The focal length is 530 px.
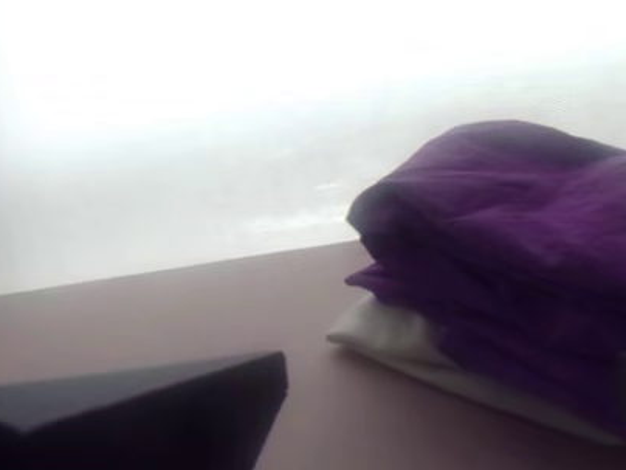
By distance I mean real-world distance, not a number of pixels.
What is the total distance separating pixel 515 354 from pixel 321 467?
121 millimetres

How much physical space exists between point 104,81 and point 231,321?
45.9 cm

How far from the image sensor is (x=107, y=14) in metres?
0.692

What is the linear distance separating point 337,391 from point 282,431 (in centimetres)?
4.6

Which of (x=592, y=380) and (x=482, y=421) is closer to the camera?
(x=592, y=380)

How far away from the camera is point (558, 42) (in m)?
0.588

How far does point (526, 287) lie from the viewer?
0.230m

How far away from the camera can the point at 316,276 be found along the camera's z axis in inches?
20.11

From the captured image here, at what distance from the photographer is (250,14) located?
658mm

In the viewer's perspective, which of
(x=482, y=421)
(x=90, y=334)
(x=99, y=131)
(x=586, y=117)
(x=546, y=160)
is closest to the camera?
(x=482, y=421)

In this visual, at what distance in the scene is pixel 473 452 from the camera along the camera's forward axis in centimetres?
25.1

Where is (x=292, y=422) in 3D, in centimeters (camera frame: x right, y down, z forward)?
(-1.7, 11.4, 31.4)

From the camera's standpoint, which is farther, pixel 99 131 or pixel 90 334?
pixel 99 131

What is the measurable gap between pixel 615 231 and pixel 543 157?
5.22 inches

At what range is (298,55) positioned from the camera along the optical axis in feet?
2.176

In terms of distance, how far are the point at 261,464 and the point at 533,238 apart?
19.3 centimetres

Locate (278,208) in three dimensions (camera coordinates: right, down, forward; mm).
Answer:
(-48, -35, 727)

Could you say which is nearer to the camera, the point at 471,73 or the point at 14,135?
the point at 471,73

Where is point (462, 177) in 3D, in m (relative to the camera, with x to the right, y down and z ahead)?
(0.086, -0.034, 0.299)

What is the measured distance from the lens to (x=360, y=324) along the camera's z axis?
363 millimetres

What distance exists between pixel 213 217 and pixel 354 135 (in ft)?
0.757

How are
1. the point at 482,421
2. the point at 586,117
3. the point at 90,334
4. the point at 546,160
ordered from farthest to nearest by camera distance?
the point at 586,117 → the point at 90,334 → the point at 546,160 → the point at 482,421

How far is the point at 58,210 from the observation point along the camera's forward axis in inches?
31.30
